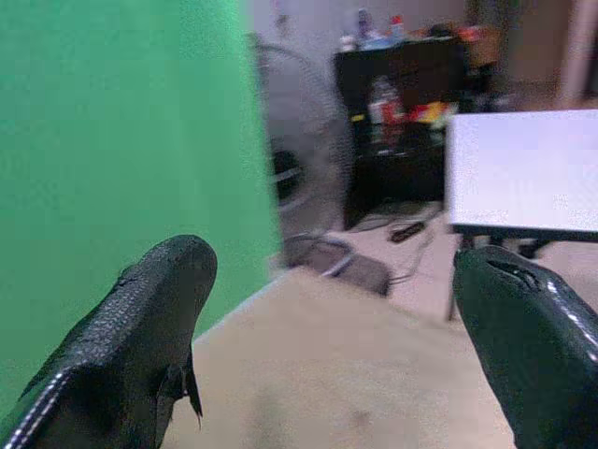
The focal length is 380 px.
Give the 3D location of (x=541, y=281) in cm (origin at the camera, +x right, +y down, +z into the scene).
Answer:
(4.6, 1.1, 7.3)

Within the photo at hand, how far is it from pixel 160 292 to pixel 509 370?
7.1cm

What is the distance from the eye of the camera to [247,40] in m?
0.29

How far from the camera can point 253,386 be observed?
0.882ft

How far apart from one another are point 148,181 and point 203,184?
0.04m

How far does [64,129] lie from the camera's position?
222mm

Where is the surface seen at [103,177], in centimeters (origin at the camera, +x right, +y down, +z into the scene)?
(-12.7, -3.0, 24.3)

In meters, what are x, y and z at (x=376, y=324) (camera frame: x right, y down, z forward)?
(0.060, 0.081, 0.308)

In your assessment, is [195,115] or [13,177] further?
[195,115]

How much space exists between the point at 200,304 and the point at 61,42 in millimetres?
204

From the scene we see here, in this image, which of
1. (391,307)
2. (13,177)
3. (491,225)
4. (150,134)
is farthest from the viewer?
(491,225)

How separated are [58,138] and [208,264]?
18.1 cm

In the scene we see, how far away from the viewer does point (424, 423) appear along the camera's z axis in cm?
22.9

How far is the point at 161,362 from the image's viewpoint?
6.9cm

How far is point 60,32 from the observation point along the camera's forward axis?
211 mm

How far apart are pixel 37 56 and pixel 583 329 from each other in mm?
263

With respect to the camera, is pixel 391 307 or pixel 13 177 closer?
pixel 13 177

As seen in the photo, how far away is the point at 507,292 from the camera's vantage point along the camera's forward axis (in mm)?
76

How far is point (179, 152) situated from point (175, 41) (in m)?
0.07

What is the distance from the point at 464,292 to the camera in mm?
94

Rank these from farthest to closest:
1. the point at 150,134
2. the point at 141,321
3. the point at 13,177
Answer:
1. the point at 150,134
2. the point at 13,177
3. the point at 141,321

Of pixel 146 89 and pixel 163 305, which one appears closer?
pixel 163 305

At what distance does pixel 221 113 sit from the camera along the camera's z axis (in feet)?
0.97
